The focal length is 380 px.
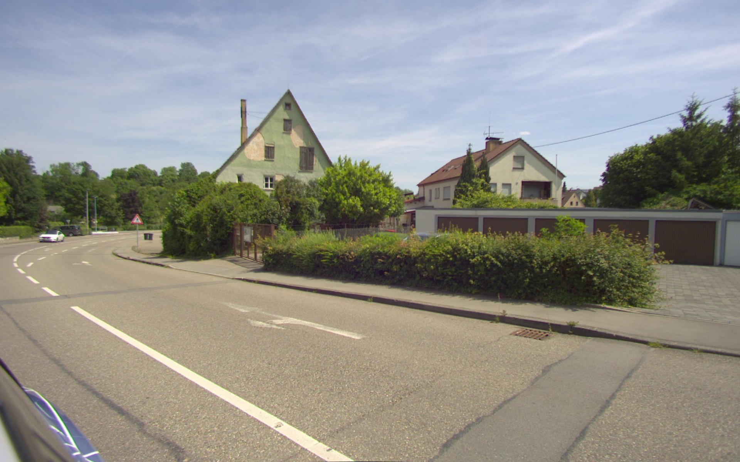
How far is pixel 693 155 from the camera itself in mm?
23671

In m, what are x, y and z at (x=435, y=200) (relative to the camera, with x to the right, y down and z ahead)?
(8.25, -3.28, 44.33)

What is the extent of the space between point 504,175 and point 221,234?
26501mm

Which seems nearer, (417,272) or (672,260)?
(672,260)

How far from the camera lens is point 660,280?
7.23 m

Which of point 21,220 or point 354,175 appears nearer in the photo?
point 354,175

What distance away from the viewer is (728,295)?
1050cm

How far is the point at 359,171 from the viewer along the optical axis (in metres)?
26.8

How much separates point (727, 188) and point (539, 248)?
21.8 metres

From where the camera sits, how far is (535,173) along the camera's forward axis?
3653 centimetres

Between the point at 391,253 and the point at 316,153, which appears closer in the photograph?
the point at 391,253

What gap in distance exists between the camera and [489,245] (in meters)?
8.12

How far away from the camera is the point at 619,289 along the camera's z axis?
662cm

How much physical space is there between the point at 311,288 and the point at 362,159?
19.1 metres

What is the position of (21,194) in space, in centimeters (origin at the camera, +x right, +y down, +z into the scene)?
(-4517, -454, 5063)

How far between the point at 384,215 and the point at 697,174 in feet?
63.3

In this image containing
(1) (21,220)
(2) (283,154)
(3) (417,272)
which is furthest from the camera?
(1) (21,220)

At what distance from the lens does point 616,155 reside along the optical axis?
25819 mm

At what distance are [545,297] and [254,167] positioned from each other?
27193mm

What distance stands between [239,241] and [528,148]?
93.4ft

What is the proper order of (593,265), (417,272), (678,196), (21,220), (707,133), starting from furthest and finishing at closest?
(21,220) → (707,133) → (678,196) → (417,272) → (593,265)

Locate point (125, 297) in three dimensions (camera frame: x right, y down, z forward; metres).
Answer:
(-5.74, 1.58, 9.22)

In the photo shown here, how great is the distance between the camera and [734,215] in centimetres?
1735
